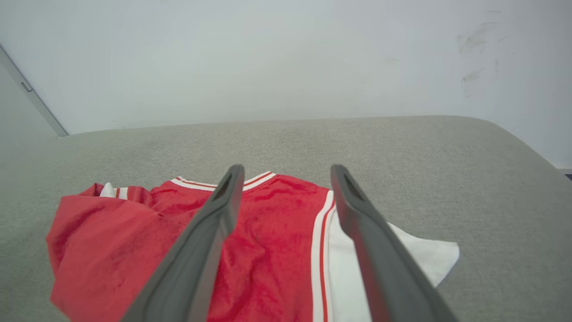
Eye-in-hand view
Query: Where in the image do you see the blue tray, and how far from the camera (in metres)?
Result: Not visible.
